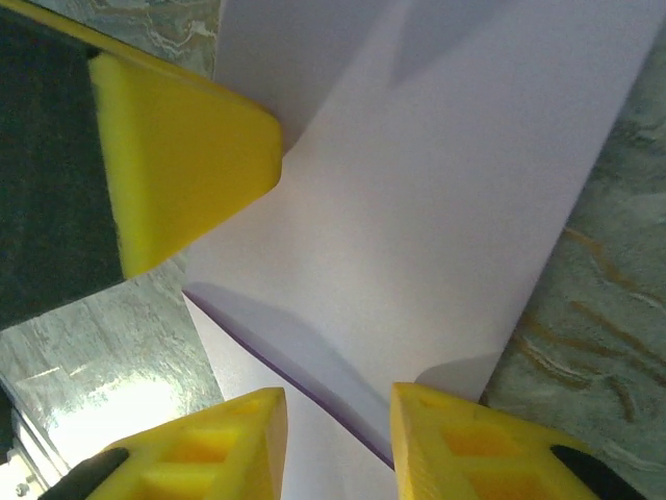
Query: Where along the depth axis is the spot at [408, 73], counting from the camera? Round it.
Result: I'd estimate 8 cm.
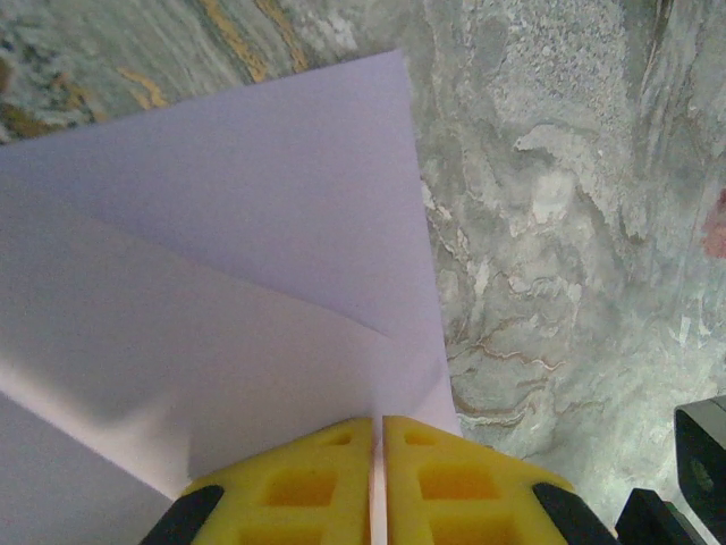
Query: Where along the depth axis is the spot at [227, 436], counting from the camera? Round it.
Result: I'd estimate 7 cm.
